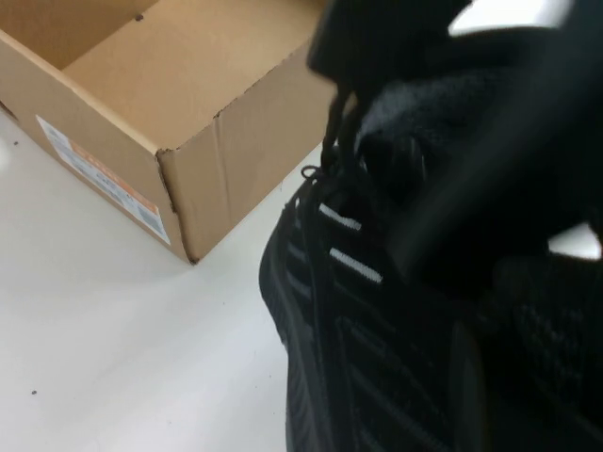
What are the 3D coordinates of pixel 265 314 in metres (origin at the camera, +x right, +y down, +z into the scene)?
(-0.022, 0.049, 0.372)

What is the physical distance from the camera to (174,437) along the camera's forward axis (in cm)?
33.6

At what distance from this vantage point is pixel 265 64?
475mm

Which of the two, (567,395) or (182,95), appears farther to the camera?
(182,95)

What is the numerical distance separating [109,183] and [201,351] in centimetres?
12.1

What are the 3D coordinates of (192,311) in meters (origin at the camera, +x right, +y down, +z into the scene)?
(-0.069, 0.047, 0.373)

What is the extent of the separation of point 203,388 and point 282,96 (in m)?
0.18

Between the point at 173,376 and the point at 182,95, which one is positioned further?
the point at 182,95

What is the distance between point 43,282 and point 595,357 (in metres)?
0.36

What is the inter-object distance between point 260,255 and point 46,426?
16.5cm

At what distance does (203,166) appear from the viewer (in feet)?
1.02

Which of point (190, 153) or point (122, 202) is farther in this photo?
point (122, 202)

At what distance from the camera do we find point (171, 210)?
32.0 cm

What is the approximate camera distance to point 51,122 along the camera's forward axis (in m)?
0.35

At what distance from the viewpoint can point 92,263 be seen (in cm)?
38.6

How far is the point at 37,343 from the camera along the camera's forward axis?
36.0 cm

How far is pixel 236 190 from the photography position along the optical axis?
365 mm

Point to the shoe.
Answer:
(349, 312)
